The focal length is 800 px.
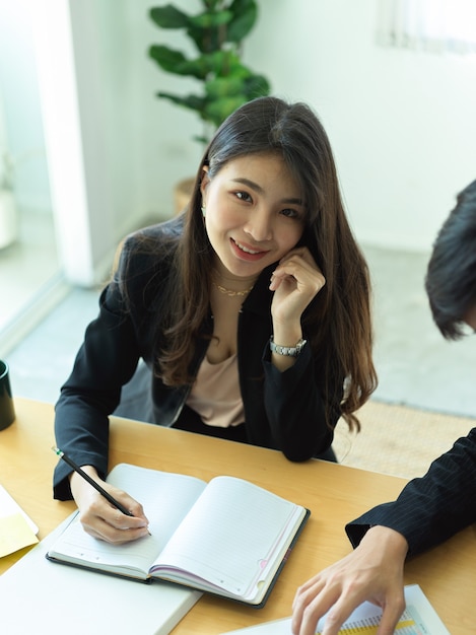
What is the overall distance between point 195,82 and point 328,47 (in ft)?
2.04

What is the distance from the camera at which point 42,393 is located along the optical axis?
271 cm

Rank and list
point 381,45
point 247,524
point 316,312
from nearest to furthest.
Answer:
point 247,524 < point 316,312 < point 381,45

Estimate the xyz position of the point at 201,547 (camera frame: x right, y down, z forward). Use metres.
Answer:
(-0.05, 0.32, 1.12)

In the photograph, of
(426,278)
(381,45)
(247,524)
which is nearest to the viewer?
(426,278)

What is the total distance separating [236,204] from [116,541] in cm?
58

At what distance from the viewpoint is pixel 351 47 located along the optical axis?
132 inches

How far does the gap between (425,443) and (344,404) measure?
3.60 feet

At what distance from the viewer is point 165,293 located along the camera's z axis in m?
1.53

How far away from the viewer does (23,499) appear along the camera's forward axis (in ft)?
4.09

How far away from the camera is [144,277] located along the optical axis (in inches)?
59.9

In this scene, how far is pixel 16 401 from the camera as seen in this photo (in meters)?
1.47

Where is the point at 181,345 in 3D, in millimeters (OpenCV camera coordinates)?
(-109, 54, 1528)

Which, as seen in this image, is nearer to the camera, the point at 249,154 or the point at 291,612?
the point at 291,612

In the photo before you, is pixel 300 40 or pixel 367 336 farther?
pixel 300 40

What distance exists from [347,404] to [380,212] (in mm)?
2300

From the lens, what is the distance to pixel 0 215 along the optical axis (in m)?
3.02

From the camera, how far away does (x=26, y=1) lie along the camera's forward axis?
279cm

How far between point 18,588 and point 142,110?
2.92m

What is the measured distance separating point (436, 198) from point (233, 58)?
1.14 m

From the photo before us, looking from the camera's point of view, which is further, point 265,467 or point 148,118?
point 148,118

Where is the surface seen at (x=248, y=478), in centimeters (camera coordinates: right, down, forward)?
(2, 26, 130)

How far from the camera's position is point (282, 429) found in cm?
139
